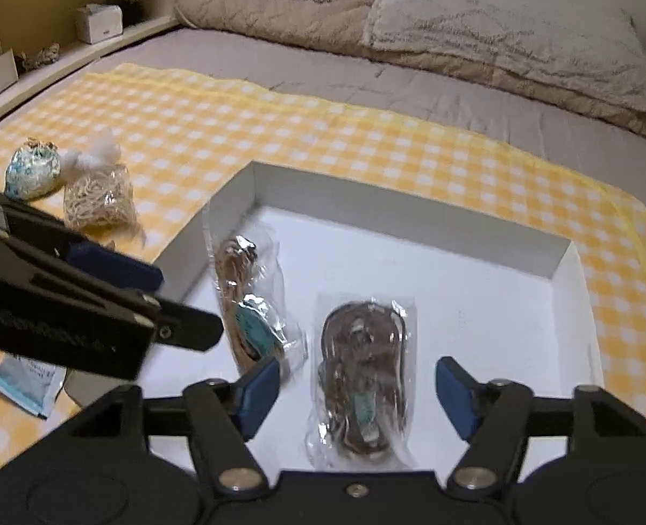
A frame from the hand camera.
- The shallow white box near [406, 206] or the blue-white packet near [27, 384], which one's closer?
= blue-white packet
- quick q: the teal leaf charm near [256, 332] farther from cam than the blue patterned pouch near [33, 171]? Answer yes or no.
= No.
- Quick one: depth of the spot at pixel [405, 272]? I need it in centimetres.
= 34
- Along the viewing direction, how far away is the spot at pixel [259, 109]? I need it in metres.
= 0.57
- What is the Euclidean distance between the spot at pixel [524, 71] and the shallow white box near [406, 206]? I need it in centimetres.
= 60
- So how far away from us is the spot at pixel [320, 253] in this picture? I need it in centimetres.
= 36
